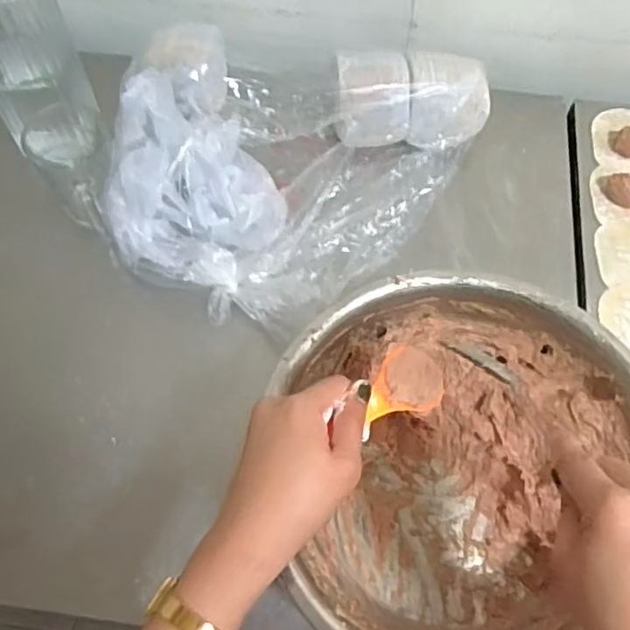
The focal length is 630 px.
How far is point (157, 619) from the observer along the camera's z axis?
316mm

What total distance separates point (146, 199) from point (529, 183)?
0.406 m

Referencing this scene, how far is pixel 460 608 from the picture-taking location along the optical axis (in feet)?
1.615

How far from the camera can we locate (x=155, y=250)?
1.942 ft

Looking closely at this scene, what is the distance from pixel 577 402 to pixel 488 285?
112 mm

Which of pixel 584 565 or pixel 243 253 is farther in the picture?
pixel 243 253

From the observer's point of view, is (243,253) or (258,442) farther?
(243,253)

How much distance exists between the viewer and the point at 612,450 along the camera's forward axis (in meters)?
0.467

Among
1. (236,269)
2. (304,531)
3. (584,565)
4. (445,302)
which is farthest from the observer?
(236,269)

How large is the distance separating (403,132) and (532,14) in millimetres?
210

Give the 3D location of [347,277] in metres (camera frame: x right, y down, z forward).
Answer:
(0.032, -0.037, 0.621)

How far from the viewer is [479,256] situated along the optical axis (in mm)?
651

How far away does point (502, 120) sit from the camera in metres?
0.727

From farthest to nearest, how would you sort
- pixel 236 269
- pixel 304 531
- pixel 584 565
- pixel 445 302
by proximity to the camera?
pixel 236 269, pixel 445 302, pixel 304 531, pixel 584 565

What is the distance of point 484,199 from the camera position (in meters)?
0.685

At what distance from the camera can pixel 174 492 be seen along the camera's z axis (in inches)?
21.46

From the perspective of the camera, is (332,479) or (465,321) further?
(465,321)

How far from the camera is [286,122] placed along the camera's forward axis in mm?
614

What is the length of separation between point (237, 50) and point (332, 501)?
0.594 m

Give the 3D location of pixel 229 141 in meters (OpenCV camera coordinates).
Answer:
(-0.083, -0.169, 0.613)

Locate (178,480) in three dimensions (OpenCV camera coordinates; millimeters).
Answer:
(-120, 145, 550)

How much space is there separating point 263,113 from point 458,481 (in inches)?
15.16

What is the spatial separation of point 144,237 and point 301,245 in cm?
14.7
